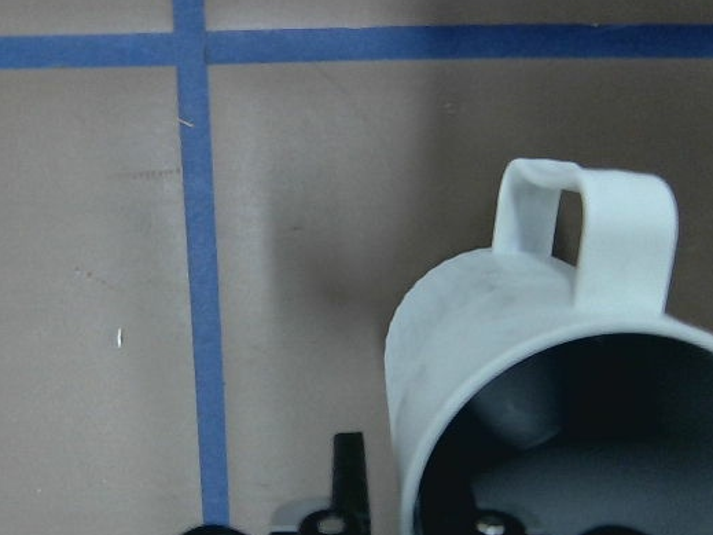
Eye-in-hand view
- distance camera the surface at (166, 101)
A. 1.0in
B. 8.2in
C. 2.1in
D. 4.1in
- B. 8.2in
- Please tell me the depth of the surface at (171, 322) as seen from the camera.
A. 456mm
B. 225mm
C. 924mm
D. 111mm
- B. 225mm
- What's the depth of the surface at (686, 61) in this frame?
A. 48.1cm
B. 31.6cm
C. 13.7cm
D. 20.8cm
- D. 20.8cm
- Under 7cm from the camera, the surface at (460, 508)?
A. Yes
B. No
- B. No
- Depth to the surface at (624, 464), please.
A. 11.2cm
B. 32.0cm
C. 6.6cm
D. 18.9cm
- D. 18.9cm
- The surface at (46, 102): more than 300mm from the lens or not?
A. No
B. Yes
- A. No
